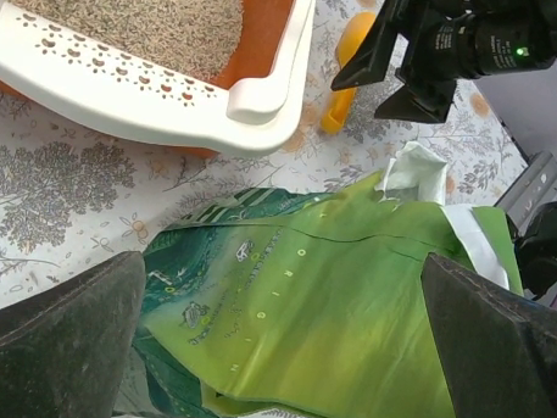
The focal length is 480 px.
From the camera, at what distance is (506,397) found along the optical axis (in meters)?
0.093

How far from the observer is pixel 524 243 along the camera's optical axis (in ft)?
1.713

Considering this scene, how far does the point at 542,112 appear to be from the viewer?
0.745 meters

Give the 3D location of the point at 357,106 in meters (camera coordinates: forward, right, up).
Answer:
(0.594, 0.099, 0.127)

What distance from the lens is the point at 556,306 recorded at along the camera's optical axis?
668mm

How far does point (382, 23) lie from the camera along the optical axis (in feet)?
1.514

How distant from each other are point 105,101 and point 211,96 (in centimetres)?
7.9

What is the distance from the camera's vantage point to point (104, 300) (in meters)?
0.120

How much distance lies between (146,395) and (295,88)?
0.257 meters

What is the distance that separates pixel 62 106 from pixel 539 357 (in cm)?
31.1

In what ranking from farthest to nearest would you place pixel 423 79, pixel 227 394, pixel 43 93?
pixel 423 79
pixel 43 93
pixel 227 394

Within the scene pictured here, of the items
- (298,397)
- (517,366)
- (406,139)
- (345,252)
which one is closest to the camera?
(517,366)

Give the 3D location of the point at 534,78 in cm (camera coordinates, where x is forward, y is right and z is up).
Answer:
(72.6, 39.7, 20.2)

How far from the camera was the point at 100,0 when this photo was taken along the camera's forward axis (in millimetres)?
442

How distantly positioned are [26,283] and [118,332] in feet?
0.906

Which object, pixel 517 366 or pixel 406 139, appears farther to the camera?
pixel 406 139

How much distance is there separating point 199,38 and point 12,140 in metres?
0.206

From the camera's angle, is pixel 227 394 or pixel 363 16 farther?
pixel 363 16

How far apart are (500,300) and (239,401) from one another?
13.2cm

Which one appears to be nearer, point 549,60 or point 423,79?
point 549,60

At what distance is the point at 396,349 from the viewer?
16.8 centimetres

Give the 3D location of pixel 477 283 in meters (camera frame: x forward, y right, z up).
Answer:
(0.113, 0.048, -0.018)

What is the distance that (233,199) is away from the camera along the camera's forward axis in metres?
0.379
